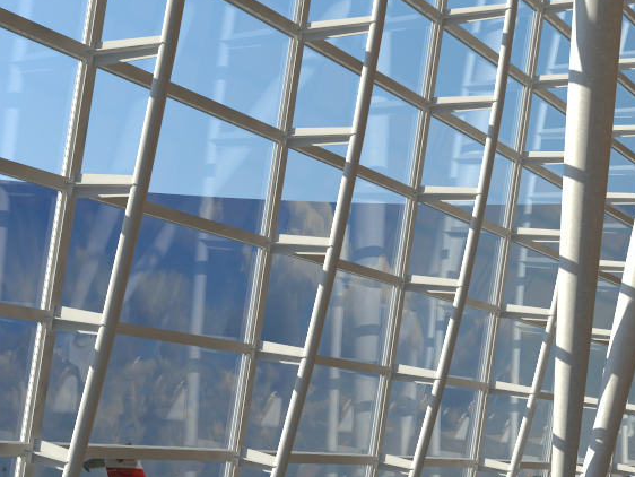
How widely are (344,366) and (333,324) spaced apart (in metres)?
0.51

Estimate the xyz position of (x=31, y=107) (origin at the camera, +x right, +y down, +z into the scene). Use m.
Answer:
(-2.31, -1.05, 7.96)

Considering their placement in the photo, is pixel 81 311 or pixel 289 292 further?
pixel 289 292

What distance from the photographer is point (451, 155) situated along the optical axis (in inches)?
531

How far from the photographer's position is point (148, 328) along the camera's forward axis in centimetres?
900

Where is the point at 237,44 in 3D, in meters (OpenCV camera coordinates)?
(-0.79, -1.90, 9.97)

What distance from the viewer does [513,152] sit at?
48.4ft

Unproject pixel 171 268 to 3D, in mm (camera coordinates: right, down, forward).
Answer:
(-1378, 280, 9316)

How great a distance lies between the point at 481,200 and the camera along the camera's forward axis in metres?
12.1

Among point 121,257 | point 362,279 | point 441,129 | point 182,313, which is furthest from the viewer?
point 441,129

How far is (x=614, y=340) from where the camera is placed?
1445 cm

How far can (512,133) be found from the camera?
585 inches

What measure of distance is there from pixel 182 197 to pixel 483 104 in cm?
456

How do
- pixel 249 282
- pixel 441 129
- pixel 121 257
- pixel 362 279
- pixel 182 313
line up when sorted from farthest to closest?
pixel 441 129, pixel 362 279, pixel 249 282, pixel 182 313, pixel 121 257

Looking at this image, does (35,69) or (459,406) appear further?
(459,406)

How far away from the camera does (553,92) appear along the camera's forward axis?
1588 cm

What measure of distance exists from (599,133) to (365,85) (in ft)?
13.0

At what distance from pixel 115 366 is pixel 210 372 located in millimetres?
1289

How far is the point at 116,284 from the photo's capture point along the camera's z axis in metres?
7.64

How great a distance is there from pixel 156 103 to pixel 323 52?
3708 millimetres

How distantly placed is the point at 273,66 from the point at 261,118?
57cm

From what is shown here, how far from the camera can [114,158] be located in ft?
28.5
